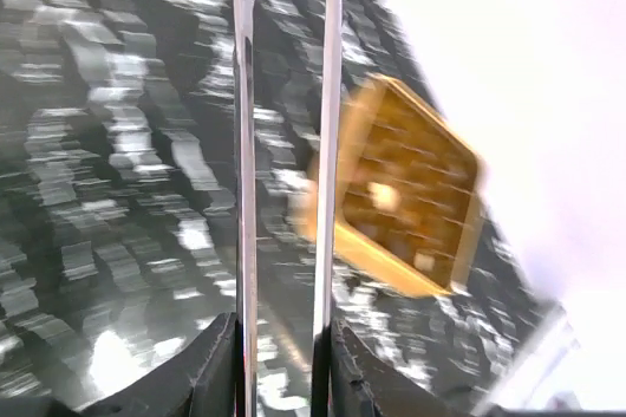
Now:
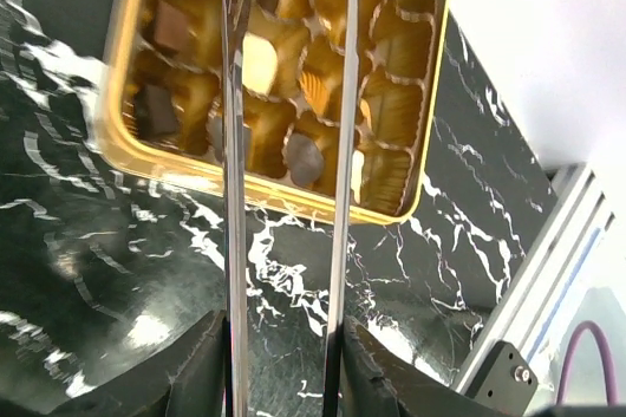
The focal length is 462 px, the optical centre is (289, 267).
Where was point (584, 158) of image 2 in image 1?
[559, 299]
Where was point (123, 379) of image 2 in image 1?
on the gripper
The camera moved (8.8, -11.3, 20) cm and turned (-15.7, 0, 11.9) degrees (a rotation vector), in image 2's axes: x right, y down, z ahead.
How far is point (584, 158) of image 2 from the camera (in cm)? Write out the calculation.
Match in image 1: (559, 299)
Lens distortion: small
Without the rotation = (559, 299) rotated by (15.7, 0, -11.9) degrees = (556, 113)
Shift in y = 113 - 158 = -45 px
Pixels from centre = 113 - 267 = -154 px
Depth = (focal length * move down - pixels from centre * move ahead) / shift = (462 * (-11.3) - (-154) * 20) / (-45) = (-5220.6 - (-3080)) / (-45) = -2140.6 / (-45) = 47.6 cm
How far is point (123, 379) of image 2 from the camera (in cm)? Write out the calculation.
Match in image 1: it moves with the camera, so can't triangulate
Depth: about 9.0 cm
